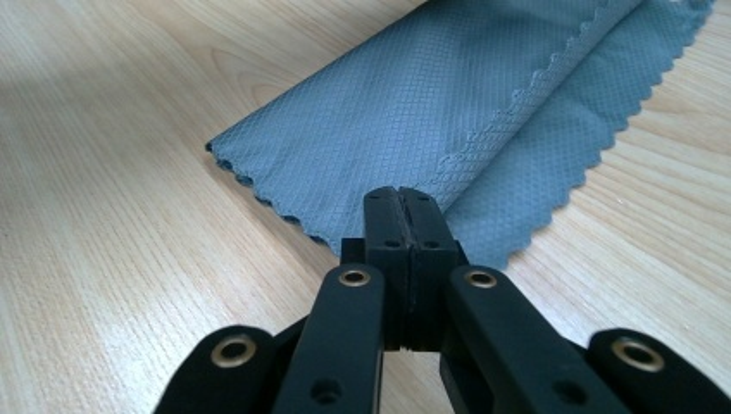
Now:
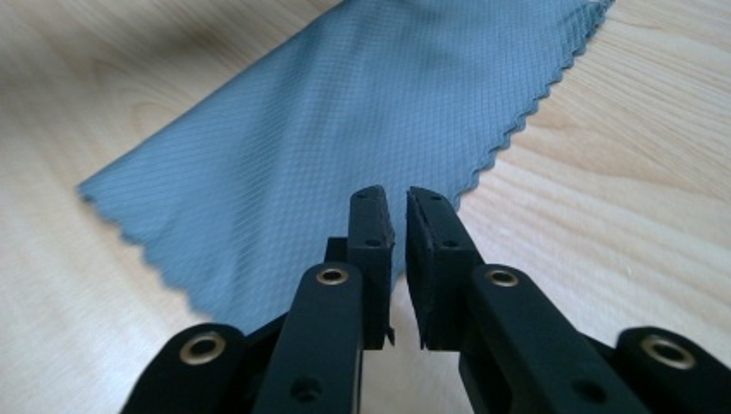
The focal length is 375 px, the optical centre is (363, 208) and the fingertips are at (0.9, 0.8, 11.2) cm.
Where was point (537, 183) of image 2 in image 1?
[661, 163]
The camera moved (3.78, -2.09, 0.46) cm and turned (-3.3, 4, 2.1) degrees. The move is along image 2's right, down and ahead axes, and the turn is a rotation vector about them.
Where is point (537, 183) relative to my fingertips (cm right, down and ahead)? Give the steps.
Same point in image 1: (661, 163)
Lens distortion: small
With the camera's turn undone = (661, 163) rotated by (3.3, -4, -2.1) degrees = (621, 134)
Shift in x = 621 - 537 = 84 px
Pixels from centre = 621 - 363 = 258 px
Depth = (focal length · move right - pixels from centre · move ahead) / shift = (375 · 3.78 - 258 · 0.46) / 84 = (1417.5 - 118.68) / 84 = 1298.82 / 84 = 15.5 cm
Right of the camera = (x - centre x) · depth / focal length = (537 - 363) · 15.5 / 375 = 7.2 cm
Down from the camera = (y - centre y) · depth / focal length = (183 - 208) · 15.5 / 375 = -1.0 cm
Offset = (right, down, depth) - fingertips = (7.2, -1.0, 15.5) - (0.9, 0.8, 11.2) = (6.3, -1.8, 4.3) cm
Between the fingers? no
